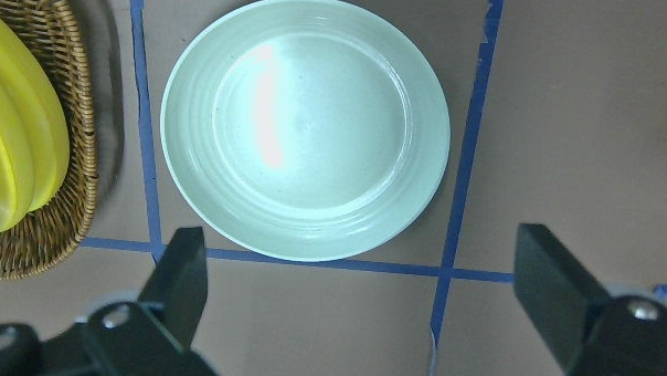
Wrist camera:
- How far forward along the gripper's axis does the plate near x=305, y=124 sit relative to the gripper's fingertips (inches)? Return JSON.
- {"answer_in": 8.2}
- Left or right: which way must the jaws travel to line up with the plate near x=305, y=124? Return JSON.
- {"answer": "left"}
